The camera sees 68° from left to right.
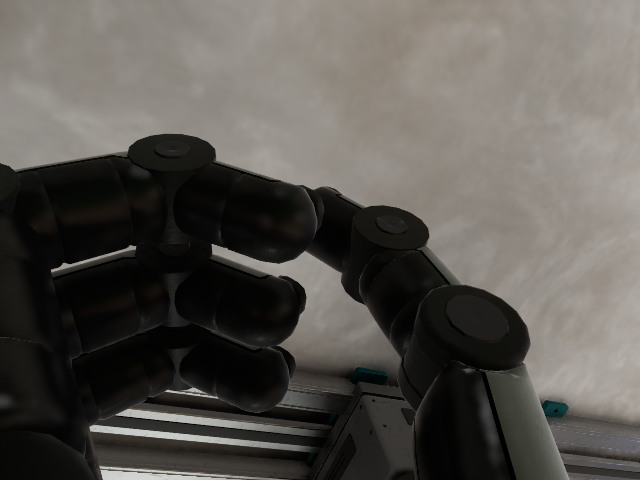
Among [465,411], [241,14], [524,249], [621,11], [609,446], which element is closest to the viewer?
[465,411]

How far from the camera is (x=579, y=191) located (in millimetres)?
724

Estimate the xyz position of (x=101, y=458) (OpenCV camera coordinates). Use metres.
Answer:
(-0.330, 0.330, 0.711)

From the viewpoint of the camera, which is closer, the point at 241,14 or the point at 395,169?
the point at 241,14

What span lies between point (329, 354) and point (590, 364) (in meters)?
0.546

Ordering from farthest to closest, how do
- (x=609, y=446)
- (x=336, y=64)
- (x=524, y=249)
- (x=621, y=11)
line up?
1. (x=609, y=446)
2. (x=524, y=249)
3. (x=621, y=11)
4. (x=336, y=64)

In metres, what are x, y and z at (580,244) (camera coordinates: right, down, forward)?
(0.429, 0.007, 0.774)

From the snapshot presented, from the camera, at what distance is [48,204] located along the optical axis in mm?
73

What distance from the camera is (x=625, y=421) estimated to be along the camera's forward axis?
41.20 inches

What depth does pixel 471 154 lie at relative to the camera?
0.651 metres

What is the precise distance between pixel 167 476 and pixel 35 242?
79.5 cm

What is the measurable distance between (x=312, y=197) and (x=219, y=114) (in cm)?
49.6

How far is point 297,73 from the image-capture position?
55.0 centimetres

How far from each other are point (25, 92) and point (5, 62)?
3.2cm

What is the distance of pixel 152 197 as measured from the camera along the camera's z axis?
8.2 cm

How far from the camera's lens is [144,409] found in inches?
27.15

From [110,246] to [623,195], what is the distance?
0.847 metres

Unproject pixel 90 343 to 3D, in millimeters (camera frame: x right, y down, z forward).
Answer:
(-44, 20, 90)

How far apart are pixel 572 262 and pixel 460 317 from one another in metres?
0.803

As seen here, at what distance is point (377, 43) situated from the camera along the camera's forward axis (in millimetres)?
555

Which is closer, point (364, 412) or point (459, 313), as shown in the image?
point (459, 313)

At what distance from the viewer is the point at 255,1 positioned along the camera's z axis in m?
0.506

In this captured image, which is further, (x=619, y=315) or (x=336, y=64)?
(x=619, y=315)
